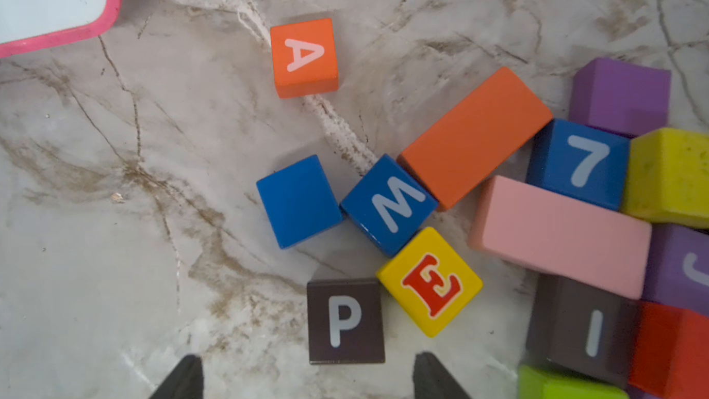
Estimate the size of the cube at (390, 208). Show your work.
Actual size ≈ 3.0 cm
Edges: (361, 180), (415, 231)
Size in pixels = √((415 − 361)² + (231 − 180)²) = 74 px
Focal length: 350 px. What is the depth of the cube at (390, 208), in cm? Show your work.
Distance from the camera = focal length × actual size / size in pixels = 350 × 3.0 / 74 = 14.2 cm
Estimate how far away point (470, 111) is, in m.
0.149
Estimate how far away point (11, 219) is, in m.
0.173
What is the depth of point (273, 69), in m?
0.176
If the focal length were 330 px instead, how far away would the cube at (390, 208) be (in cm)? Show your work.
Distance from the camera = focal length × actual size / size in pixels = 330 × 3.0 / 74 = 13.4 cm
